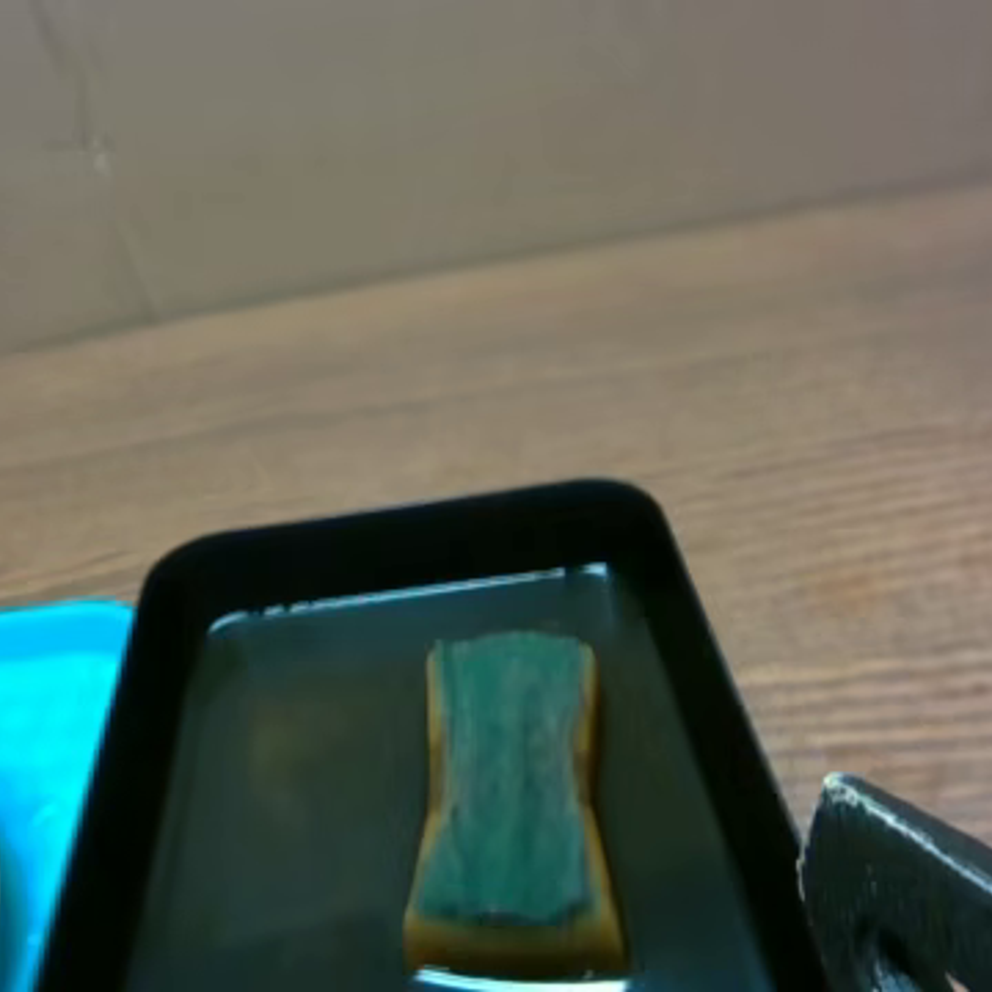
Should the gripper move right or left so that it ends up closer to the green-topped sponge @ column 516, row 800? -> right
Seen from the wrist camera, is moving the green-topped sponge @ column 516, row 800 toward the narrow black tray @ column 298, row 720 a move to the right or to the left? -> left
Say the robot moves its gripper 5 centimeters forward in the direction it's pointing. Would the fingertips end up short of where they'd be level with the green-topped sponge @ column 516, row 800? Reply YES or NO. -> YES
